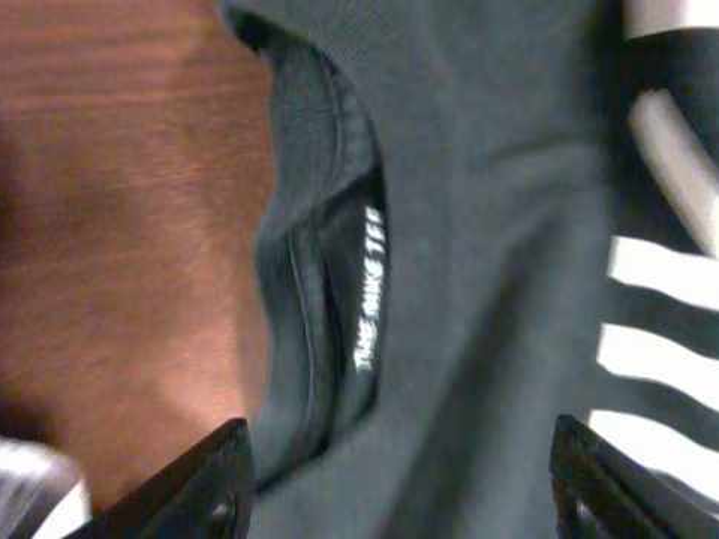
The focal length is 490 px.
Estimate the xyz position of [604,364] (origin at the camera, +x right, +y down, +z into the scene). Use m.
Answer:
(0.087, 0.034, 0.165)

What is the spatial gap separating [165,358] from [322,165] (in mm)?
81

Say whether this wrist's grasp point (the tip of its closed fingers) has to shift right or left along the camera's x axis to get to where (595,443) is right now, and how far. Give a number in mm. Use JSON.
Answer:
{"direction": "right", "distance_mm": 30}

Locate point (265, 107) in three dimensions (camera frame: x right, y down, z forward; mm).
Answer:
(-29, -51, 156)

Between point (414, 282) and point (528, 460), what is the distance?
7.5cm

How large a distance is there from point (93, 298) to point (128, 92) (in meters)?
0.066

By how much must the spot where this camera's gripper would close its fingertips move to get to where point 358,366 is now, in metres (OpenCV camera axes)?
(-0.008, -0.001, 0.071)

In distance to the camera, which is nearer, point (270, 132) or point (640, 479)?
point (640, 479)

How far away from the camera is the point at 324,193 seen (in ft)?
0.524

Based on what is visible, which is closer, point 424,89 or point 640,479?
point 640,479

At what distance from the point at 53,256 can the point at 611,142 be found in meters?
0.186

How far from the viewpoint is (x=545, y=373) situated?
6.49 inches

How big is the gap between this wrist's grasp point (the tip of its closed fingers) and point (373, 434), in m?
0.078

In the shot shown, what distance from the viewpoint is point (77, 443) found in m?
0.167

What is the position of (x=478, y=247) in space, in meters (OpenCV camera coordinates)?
(0.041, -0.007, 0.164)

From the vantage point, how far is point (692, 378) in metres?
0.153

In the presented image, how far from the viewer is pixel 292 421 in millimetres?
165

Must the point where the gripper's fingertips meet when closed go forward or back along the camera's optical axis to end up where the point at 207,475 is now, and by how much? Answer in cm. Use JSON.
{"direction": "back", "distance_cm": 1.9}

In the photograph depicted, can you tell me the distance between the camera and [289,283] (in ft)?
0.530

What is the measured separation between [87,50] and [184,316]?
0.284ft

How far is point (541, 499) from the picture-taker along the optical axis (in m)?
0.165

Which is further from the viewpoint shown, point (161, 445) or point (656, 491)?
point (161, 445)

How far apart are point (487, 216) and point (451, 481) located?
0.094 metres

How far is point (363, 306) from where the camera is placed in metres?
0.164

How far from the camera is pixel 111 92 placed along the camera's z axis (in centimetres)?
15.7
